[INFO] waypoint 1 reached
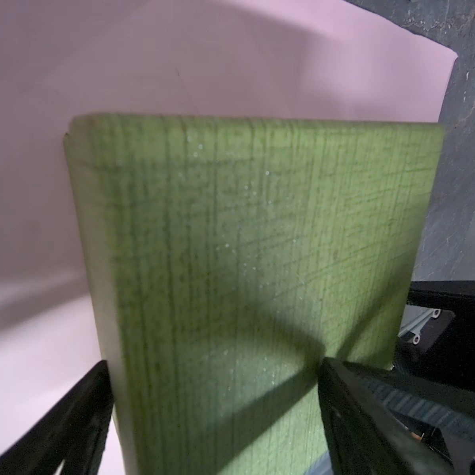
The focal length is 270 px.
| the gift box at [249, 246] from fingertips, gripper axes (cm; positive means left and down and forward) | (-1, -6, -1) |
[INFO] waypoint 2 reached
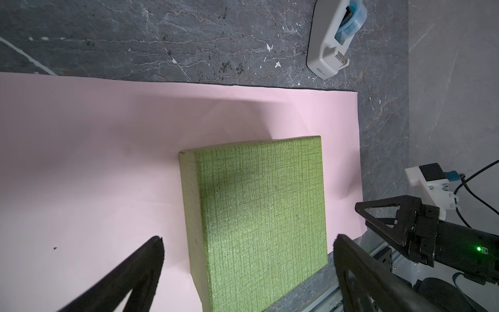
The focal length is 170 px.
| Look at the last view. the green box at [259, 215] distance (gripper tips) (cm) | 5 |
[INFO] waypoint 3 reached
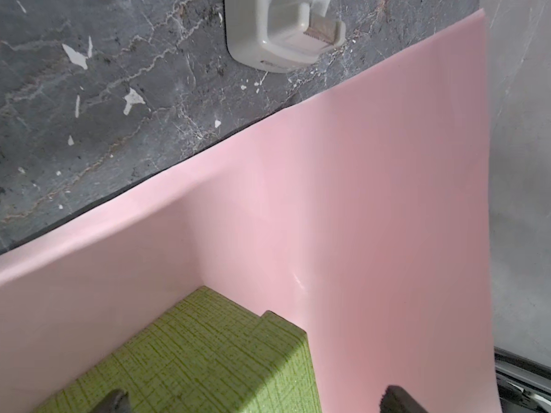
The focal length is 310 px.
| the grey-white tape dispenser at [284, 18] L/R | right |
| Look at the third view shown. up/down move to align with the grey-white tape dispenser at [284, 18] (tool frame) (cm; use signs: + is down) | -10 |
